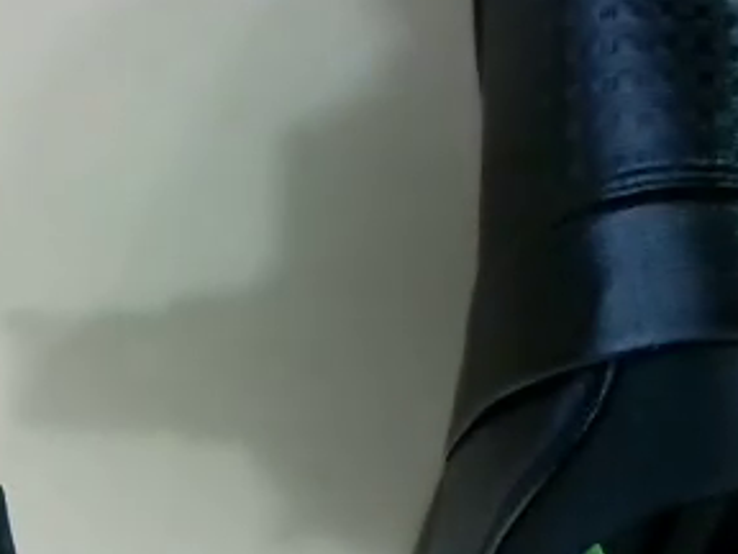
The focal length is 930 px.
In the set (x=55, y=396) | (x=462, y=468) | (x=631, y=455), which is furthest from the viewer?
(x=55, y=396)

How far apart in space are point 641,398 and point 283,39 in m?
0.108

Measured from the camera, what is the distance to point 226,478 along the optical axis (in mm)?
213

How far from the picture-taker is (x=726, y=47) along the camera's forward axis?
5.12 inches

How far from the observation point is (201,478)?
0.212 meters

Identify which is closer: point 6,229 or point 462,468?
point 462,468

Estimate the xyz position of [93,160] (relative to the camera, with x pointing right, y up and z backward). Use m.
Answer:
(-0.058, 0.025, -0.189)

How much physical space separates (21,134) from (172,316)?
5.2 centimetres

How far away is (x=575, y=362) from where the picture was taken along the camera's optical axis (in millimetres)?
122

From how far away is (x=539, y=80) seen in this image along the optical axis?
0.143 meters

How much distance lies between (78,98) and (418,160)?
73 millimetres

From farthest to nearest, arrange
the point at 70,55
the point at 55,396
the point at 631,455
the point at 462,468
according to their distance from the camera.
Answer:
the point at 55,396, the point at 70,55, the point at 462,468, the point at 631,455

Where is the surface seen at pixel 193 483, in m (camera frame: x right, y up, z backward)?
(-0.041, -0.049, -0.212)

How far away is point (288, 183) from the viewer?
0.637 feet

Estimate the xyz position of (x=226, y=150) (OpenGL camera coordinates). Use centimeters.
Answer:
(-3.0, 2.7, -19.1)

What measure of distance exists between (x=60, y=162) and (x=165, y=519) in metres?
0.089

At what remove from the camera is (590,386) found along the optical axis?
12.0cm

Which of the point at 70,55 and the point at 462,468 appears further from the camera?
the point at 70,55

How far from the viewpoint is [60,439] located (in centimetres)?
20.6

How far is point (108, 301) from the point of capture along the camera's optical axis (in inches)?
7.80

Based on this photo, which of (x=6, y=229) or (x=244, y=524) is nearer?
(x=6, y=229)
